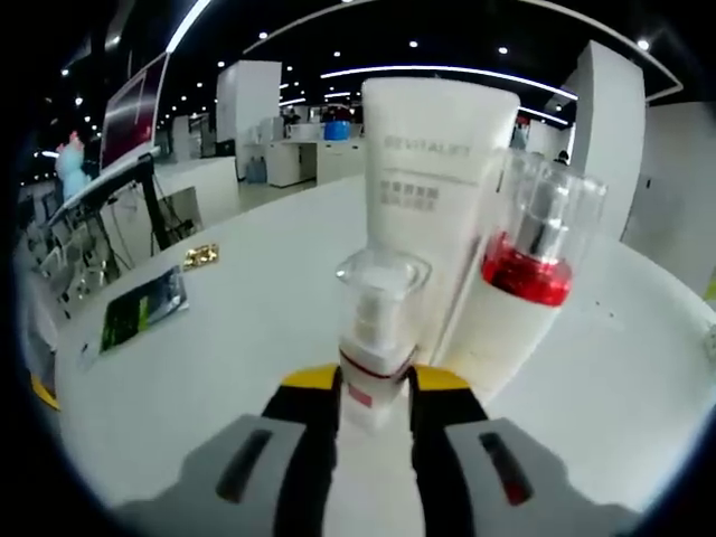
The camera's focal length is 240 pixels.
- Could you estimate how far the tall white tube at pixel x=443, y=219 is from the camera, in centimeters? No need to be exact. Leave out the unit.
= 8
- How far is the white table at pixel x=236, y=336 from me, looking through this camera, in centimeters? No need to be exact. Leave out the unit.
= 18
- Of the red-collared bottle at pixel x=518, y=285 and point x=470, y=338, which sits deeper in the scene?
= point x=470, y=338
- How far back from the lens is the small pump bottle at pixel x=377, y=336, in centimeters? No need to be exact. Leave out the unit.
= 8
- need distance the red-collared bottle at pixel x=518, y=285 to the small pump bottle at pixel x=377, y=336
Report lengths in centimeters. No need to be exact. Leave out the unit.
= 5
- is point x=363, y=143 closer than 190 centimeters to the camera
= No.
